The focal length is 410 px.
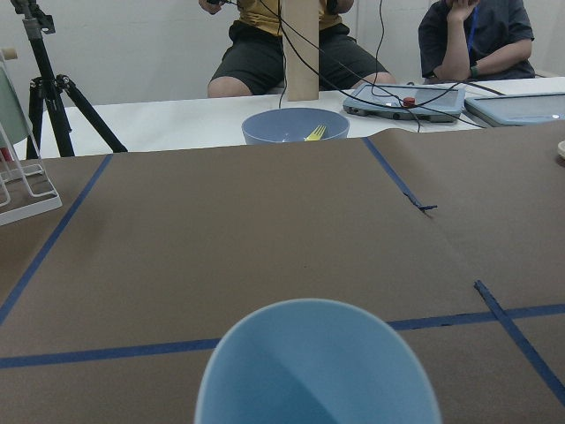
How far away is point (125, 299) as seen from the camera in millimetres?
353

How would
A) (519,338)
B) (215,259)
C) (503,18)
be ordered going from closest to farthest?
(519,338), (215,259), (503,18)

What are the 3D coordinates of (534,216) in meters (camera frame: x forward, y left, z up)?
(0.441, -0.271, -0.003)

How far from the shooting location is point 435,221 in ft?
1.448

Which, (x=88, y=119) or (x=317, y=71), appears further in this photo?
(x=317, y=71)

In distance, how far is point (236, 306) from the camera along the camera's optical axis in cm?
34.0

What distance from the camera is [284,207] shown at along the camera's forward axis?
1.569ft

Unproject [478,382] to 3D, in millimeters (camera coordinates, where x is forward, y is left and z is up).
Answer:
(271, -129, -111)

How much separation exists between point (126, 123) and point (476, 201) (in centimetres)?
90.7

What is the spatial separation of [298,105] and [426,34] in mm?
908

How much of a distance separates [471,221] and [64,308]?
1.322 ft

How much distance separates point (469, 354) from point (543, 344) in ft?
0.186

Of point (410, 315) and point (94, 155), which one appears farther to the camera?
point (94, 155)

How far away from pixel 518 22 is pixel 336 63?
2.594 ft

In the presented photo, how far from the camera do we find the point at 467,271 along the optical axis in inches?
14.49

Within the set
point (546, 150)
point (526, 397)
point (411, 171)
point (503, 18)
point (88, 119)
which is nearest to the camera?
point (526, 397)

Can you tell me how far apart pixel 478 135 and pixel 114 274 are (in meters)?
0.565

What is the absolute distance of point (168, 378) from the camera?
28.2cm

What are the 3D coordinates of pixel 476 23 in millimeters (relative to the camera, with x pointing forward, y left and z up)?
(1665, -787, 777)

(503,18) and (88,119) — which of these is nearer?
(88,119)

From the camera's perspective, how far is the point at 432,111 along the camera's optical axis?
98.7 cm

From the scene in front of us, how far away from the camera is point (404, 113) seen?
100.4cm

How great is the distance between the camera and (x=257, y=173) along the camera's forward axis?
0.558 metres
